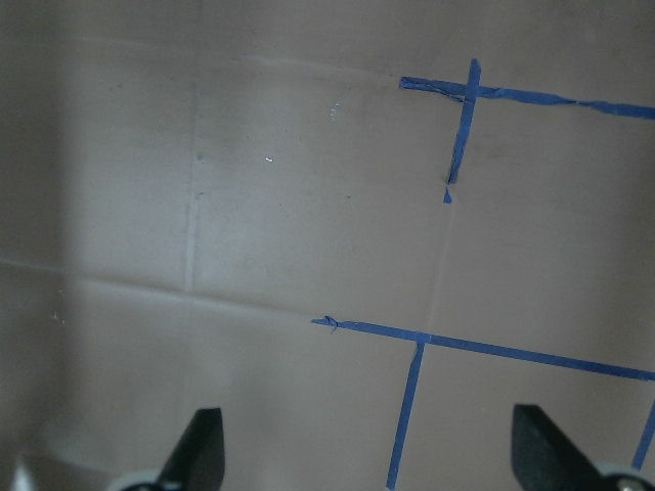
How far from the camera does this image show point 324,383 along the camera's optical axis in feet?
1.65

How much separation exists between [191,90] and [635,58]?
39.0 cm

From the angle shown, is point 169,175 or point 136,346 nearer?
point 169,175

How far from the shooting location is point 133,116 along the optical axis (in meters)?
0.46

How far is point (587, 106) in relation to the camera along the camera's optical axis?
413mm

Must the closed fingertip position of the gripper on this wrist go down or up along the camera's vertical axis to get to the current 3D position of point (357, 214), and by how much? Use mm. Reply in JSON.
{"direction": "up", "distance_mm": 88}

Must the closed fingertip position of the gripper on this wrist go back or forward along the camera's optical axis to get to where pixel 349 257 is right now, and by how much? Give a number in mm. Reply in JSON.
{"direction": "forward", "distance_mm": 307}

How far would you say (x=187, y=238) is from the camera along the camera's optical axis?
18.90 inches

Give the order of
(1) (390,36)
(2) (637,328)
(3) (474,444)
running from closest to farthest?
(1) (390,36)
(2) (637,328)
(3) (474,444)

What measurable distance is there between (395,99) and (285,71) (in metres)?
0.10

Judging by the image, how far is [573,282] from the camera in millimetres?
450

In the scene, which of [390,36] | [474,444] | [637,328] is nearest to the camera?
[390,36]

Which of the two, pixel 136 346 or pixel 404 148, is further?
pixel 136 346

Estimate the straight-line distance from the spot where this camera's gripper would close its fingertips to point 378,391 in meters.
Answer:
0.35

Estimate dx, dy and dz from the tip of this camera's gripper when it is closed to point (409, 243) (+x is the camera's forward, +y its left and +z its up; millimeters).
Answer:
(298, -65, 59)

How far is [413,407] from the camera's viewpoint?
0.50 meters

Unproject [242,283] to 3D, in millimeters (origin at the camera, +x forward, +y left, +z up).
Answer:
(485, 89, -39)

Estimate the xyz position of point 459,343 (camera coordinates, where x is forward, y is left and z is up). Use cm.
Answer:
(47.6, -12.9, -9.8)

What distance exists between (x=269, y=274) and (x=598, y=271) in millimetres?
314

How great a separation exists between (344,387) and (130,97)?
0.36 m

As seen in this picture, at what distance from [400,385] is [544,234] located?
206mm

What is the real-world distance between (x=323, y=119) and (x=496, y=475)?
41.2 centimetres

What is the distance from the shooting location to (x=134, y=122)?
0.46 metres

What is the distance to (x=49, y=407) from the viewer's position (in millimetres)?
545

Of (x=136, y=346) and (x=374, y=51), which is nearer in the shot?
(x=374, y=51)

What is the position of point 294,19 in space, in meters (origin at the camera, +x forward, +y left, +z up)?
(0.421, 0.031, 0.200)

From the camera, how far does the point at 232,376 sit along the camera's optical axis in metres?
0.51
